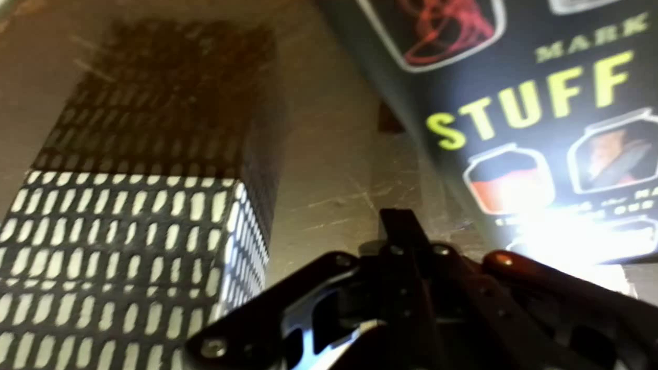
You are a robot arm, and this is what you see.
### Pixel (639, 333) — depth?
0.090 m

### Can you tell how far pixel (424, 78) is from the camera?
0.103 m

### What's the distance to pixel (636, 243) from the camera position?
0.182 m

